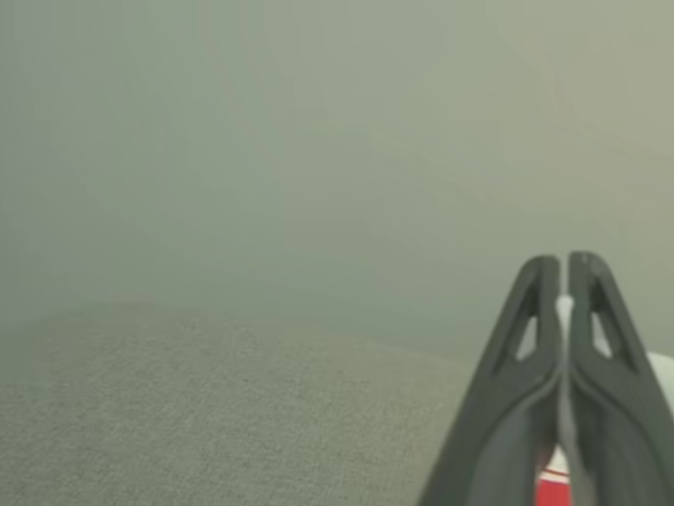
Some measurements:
how far away is the spot at pixel <337, 131> from the camera in this shot
A. 76.7 cm B. 18.3 cm C. 37.5 cm
A
How much distance separates the camera from the spot at pixel <229, 53>?
A. 43.1 cm B. 77.0 cm C. 137.7 cm
B
Find the depth of the spot at pixel <563, 198>.
A. 72.3 cm B. 130.5 cm
A
Is the camera closer to the spot at pixel <85, 299> than to the spot at pixel <124, 377>?
A. No B. Yes
A
